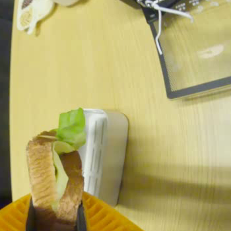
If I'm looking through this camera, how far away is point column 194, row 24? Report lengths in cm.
22.3 cm
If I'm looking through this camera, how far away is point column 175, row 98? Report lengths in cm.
22.2 cm
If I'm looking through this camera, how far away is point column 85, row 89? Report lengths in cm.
33.2 cm
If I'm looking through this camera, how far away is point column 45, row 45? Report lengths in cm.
43.2 cm
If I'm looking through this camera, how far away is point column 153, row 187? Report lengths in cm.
22.8 cm
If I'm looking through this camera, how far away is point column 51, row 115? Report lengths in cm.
37.9 cm
